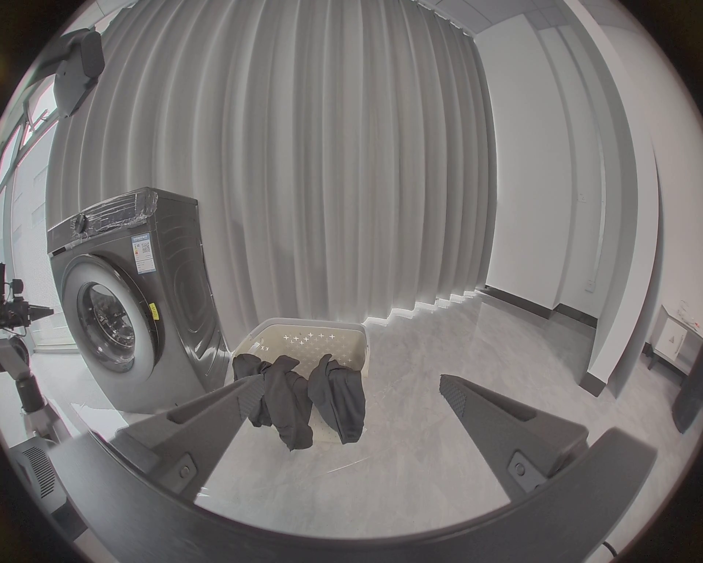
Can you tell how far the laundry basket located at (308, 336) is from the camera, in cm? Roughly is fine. 68 centimeters
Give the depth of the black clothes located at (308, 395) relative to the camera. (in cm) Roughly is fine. 38 centimeters
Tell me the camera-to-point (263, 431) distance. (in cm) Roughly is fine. 55 centimeters
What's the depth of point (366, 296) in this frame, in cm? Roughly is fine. 122 centimeters
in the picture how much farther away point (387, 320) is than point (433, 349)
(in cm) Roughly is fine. 34 centimeters
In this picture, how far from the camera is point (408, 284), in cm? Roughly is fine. 135 centimeters
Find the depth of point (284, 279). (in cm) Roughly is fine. 101 centimeters
